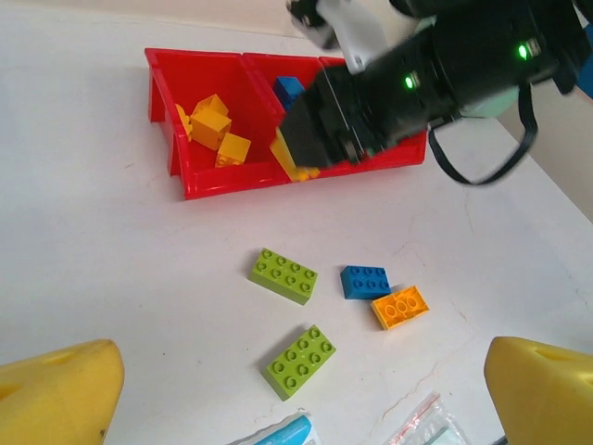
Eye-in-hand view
[request] Along the horizontal axis of the image, is the green brick near <301, 361> left or right of the red tray near <183, 76>?
[reply] right
[request] To reach the yellow square brick near <210, 125>, which way would the small blue brick near <365, 283> need to slide across the image, right or left?
[reply] left
[request] Which way does the green brick near <301, 361> have to go in the picture to reach the small blue brick near <365, 283>? Up or down?
[reply] up
[request] Moving the gripper 60 cm ahead, are its fingertips carried past the yellow square brick near <210, 125>? True or false?
[reply] true
[request] For the green brick near <301, 361> to reach the red tray near <183, 76>, which vertical direction in the image does it need to move?
[reply] up
[request] To land on the yellow square brick near <210, 125>, should the green brick near <301, 361> move up or down on screen?
[reply] up
